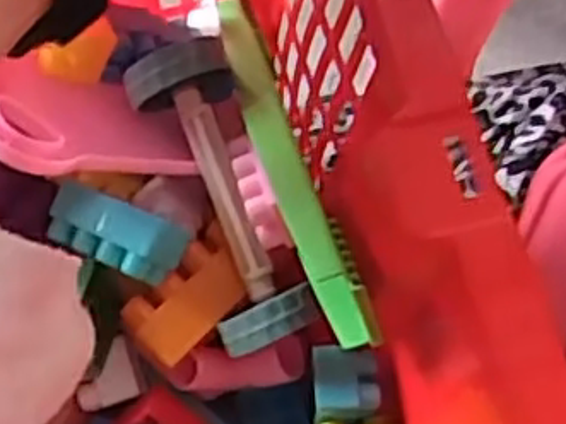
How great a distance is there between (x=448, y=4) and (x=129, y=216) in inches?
9.15

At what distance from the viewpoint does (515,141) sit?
0.512m

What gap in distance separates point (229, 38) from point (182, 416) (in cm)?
14.4

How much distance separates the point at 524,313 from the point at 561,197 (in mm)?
137

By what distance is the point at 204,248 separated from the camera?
38.4cm

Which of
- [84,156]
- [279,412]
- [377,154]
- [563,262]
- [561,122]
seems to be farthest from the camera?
[561,122]

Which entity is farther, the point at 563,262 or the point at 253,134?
the point at 563,262

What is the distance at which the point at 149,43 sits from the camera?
394 millimetres

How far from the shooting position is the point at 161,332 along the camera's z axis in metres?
0.368

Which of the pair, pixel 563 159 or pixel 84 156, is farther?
pixel 563 159

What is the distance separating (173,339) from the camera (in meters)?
0.368

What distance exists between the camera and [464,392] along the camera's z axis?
14.50 inches

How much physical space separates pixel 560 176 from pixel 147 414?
0.766ft

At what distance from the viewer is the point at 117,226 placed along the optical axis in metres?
0.359

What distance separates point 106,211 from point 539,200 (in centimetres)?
22.5

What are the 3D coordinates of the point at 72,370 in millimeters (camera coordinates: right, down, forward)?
(-55, 42, 271)

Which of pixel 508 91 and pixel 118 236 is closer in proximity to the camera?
pixel 118 236

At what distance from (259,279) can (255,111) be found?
0.059 m

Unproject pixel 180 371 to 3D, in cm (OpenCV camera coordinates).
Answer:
(-3.7, 5.7, 37.3)

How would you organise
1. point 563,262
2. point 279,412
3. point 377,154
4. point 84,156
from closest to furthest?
point 377,154 → point 84,156 → point 279,412 → point 563,262

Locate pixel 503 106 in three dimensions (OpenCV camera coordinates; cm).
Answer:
(11.0, -5.3, 52.7)

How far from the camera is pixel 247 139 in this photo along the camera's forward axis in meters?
0.374

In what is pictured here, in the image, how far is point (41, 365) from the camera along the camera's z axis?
0.259 m
